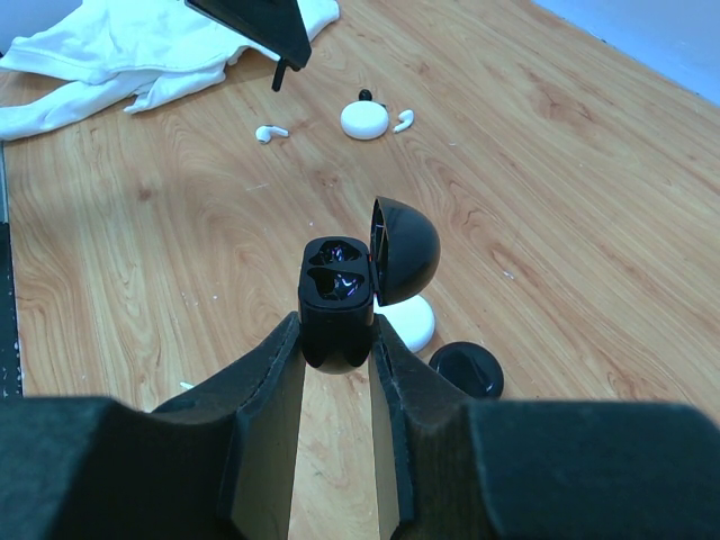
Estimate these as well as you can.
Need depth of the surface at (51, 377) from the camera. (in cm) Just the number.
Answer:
30
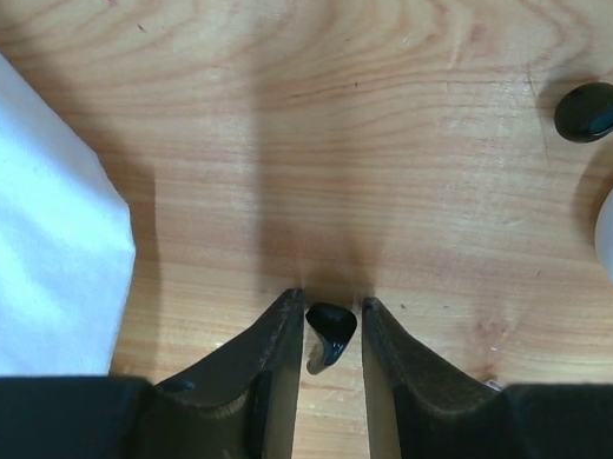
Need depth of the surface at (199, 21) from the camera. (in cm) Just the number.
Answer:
11
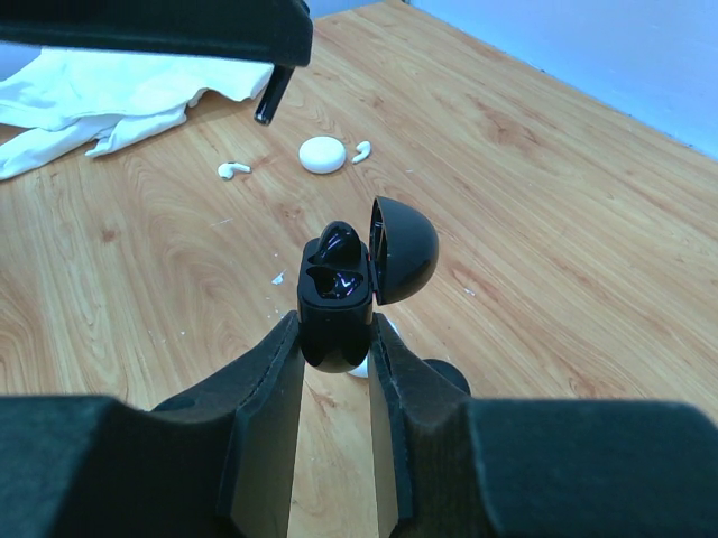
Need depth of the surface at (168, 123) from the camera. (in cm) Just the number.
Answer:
51
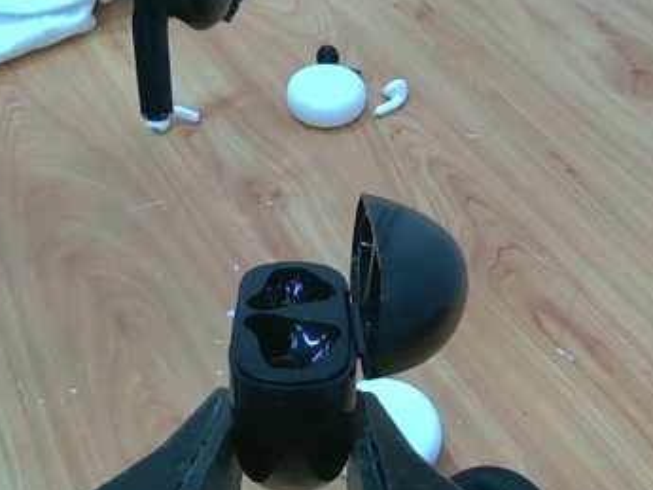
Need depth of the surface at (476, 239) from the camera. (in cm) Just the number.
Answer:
40
